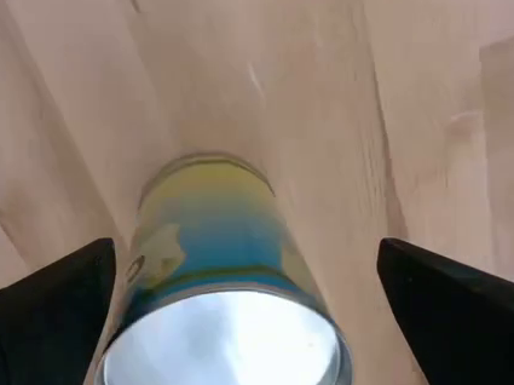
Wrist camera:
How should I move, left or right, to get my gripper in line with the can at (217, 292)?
left

